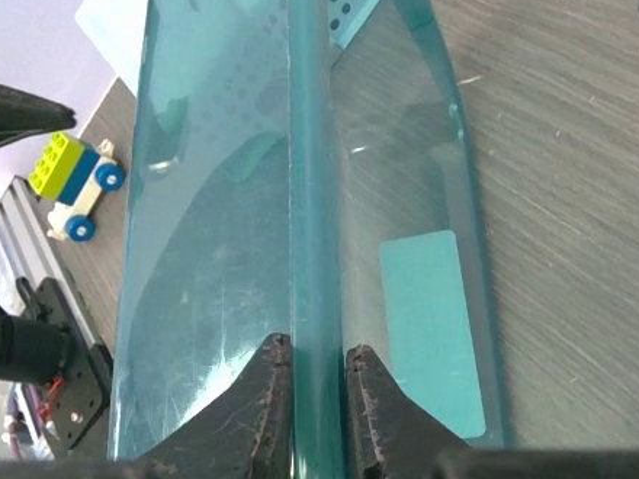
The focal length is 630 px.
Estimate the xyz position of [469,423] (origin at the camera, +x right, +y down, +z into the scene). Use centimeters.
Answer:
(8.3, 10.1, 33.7)

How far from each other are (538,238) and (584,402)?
97 mm

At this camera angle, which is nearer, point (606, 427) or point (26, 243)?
point (606, 427)

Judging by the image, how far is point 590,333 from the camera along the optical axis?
33.0cm

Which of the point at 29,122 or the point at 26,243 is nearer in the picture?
the point at 29,122

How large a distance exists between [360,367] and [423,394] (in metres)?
0.247

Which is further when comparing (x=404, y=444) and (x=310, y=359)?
(x=310, y=359)

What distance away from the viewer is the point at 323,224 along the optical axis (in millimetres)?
141

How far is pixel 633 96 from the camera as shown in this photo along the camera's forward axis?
1.168 feet

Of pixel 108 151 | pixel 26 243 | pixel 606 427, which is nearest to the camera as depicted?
pixel 606 427

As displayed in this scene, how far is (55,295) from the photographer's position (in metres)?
0.668

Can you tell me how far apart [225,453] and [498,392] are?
0.294 metres

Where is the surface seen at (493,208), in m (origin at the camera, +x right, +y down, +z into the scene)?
(0.108, -0.019, 0.390)

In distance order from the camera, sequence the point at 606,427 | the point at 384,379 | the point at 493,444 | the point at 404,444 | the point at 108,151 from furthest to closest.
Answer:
1. the point at 108,151
2. the point at 493,444
3. the point at 606,427
4. the point at 384,379
5. the point at 404,444

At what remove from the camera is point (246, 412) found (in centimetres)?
9.5

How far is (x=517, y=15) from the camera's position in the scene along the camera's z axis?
423 millimetres

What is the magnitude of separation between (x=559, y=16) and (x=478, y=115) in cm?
7.8

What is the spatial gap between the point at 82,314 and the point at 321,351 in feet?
1.875

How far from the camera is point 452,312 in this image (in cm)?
36.2

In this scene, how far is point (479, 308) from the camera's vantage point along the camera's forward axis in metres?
0.364

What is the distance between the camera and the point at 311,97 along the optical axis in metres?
0.158

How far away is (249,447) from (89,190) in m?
0.630

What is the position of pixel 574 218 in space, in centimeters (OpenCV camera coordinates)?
(14.5, -1.2, 35.5)
